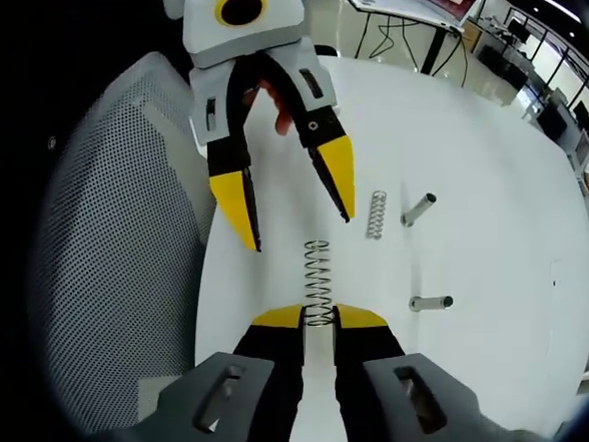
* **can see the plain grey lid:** Nope
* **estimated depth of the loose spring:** 8.7 inches
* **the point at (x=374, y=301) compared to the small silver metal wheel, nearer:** Not in this picture
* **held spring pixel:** (x=320, y=277)
